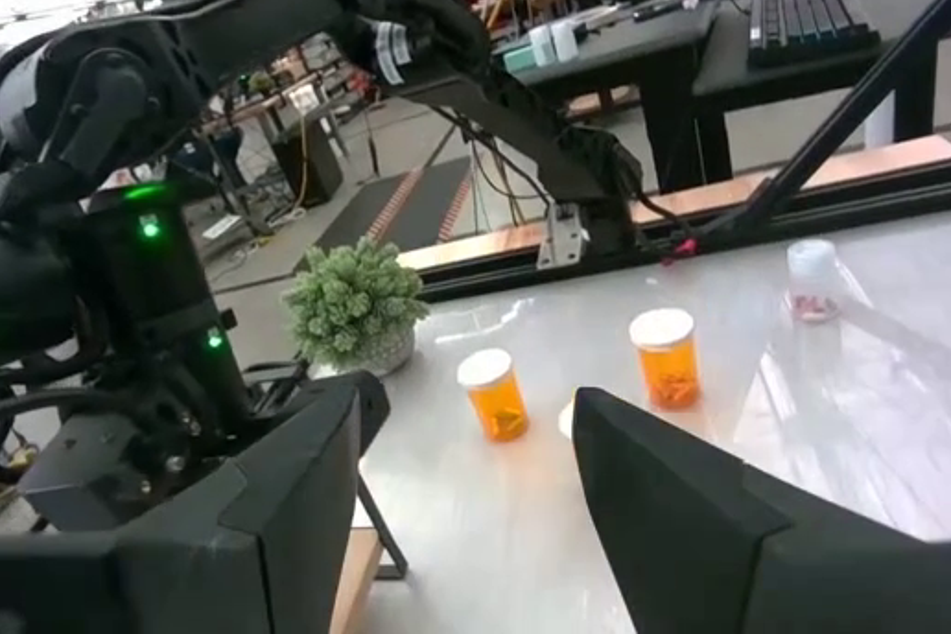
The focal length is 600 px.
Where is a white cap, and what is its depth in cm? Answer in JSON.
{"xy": [660, 328], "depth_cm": 45.5}
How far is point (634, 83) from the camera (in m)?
0.99
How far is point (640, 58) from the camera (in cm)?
96.6
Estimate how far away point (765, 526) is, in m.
0.06
